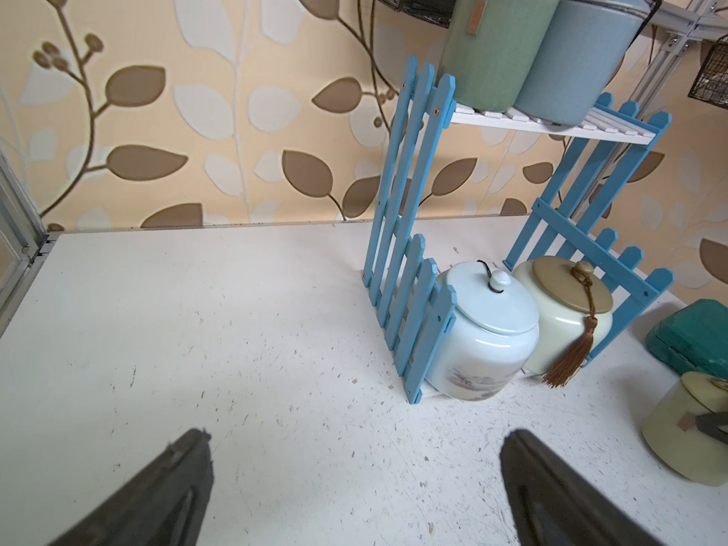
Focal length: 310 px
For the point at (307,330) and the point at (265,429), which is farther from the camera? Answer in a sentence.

The point at (307,330) sits farther back.

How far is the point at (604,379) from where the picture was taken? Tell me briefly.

Somewhere near 44.6 cm.

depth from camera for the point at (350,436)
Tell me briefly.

Approximately 32.2 cm.

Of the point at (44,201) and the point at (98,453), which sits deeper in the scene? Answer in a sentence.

The point at (44,201), it's more distant.

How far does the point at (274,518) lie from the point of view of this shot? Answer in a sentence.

The camera is 26.2 cm from the point at (274,518).

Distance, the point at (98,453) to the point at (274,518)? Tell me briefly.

~16.8 cm

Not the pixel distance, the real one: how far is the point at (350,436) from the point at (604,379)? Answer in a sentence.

It's about 38.3 cm.

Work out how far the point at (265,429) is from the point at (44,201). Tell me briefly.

Looks like 47.4 cm.

